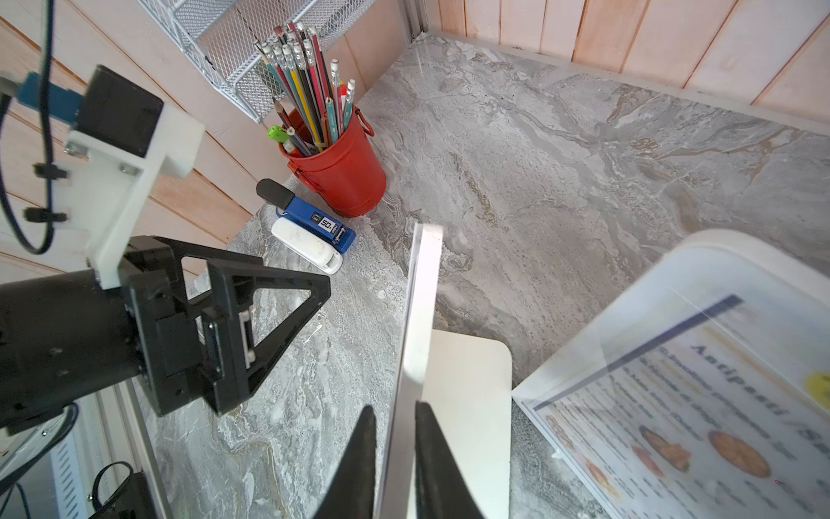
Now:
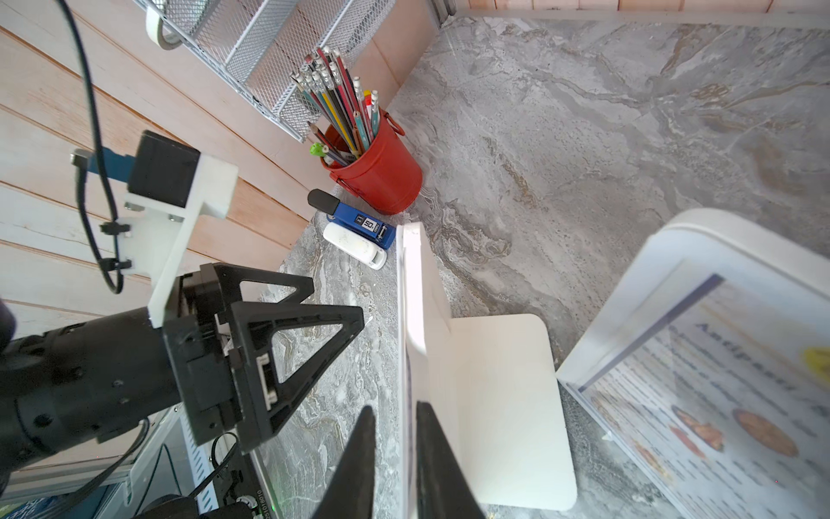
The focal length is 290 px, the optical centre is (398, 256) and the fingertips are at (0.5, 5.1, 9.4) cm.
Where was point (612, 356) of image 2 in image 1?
[584, 375]
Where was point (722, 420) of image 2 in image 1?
[694, 441]
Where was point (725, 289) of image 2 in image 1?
[738, 312]
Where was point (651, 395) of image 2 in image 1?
[619, 415]
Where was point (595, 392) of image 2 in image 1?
[554, 411]
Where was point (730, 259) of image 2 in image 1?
[755, 281]
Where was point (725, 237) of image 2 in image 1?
[751, 258]
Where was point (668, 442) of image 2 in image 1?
[625, 461]
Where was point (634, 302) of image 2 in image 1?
[627, 320]
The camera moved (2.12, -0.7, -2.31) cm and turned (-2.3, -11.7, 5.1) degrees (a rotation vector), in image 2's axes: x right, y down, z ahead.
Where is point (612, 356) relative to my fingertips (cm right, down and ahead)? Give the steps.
In image 1: (584, 375)
Lens distortion: small
With the camera's turn undone = (584, 375) rotated by (2.3, 11.7, -5.1) degrees = (689, 359)
Shift in x = 689 - 612 = 77 px
Pixels from centre = 689 - 398 = 291 px
Depth = (focal length * move right - pixels from centre * move ahead) / shift = (290 * 2.12 - 291 * (-2.31)) / 77 = (614.8 - (-672.21)) / 77 = 1287.01 / 77 = 16.7 cm
Right of the camera ~ 12.4 cm
Down from the camera ~ 5.4 cm
Offset = (right, down, depth) - fingertips = (12.4, 5.4, 16.7) - (0.5, 5.1, 9.4) = (11.9, 0.3, 7.3) cm
Is that point where the fingertips would close? no
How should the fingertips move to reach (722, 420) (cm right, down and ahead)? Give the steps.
In image 1: (694, 441)
Lens distortion: small
With the camera's turn undone = (694, 441) rotated by (2.3, 11.7, -5.1) degrees = (859, 440)
Shift in x = 859 - 722 = 137 px
Pixels from centre = 859 - 398 = 461 px
Depth = (focal length * move right - pixels from centre * move ahead) / shift = (290 * 2.12 - 461 * (-2.31)) / 137 = (614.8 - (-1064.91)) / 137 = 1679.71 / 137 = 12.3 cm
Right of the camera ~ 13.8 cm
Down from the camera ~ 6.5 cm
Offset = (right, down, depth) - fingertips = (13.8, 6.5, 12.3) - (0.5, 5.1, 9.4) = (13.3, 1.4, 2.9) cm
Is that point where the fingertips would close? no
